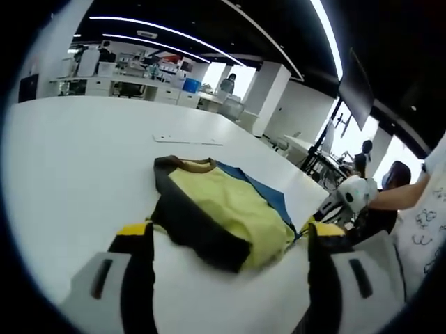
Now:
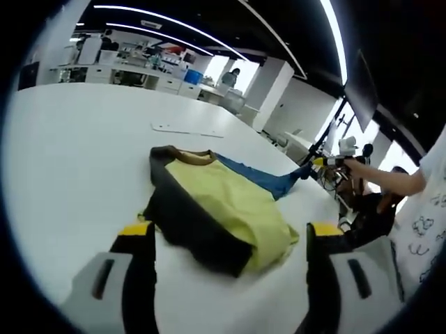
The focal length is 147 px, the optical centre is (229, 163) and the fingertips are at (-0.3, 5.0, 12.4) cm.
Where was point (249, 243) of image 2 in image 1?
[247, 242]
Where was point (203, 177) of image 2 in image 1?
[204, 184]
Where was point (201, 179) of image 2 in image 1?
[202, 186]
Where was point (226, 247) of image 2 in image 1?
[227, 246]
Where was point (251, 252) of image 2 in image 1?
[249, 250]
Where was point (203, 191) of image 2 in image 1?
[204, 196]
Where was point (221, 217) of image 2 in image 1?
[221, 219]
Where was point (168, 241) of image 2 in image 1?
[174, 242]
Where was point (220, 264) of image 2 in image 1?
[221, 262]
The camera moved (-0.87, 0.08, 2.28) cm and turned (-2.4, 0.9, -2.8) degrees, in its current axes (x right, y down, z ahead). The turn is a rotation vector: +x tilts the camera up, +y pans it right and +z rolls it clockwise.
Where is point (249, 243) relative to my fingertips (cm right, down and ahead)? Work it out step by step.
Same point in image 1: (247, 242)
Lens distortion: too large to triangulate
Estimated depth ≈ 16.5 cm
Right of the camera ≈ 2.6 cm
Down from the camera ≈ 10.1 cm
From the fingertips = (right, down, depth) − fingertips = (2.6, 10.1, 16.5) − (-0.3, 5.0, 12.4) = (2.9, 5.1, 4.1) cm
Is that point where the fingertips would close? no
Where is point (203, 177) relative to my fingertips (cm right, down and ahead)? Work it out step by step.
Same point in image 1: (204, 184)
Lens distortion: small
Without the rotation = (204, 184) rotated by (2.4, -0.9, 2.8) degrees = (201, 177)
Shift in x = 201 − 203 = -2 px, too small to triangulate
Estimated depth ≈ 31.9 cm
Right of the camera ≈ -5.7 cm
Down from the camera ≈ 3.2 cm
From the fingertips = (right, down, depth) − fingertips = (-5.7, 3.2, 31.9) − (-0.3, 5.0, 12.4) = (-5.4, -1.8, 19.5) cm
Is that point where the fingertips would close? no
